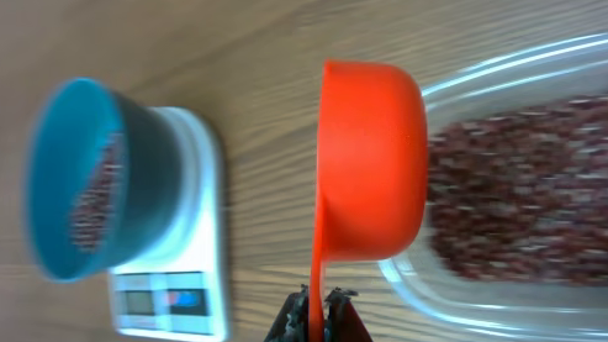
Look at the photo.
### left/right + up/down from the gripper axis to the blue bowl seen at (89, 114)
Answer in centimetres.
Left 22.9 cm; down 3.9 cm.

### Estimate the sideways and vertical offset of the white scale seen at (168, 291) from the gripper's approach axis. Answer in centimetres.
Left 15.1 cm; down 18.8 cm.

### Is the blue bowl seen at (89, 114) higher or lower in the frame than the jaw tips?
Higher.

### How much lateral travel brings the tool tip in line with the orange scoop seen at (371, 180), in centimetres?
Right 1.1 cm.

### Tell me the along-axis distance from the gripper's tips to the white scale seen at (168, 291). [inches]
8.6 in.

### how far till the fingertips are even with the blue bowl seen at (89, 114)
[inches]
11.5 in.

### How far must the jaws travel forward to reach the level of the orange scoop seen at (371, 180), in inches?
0.7 in.

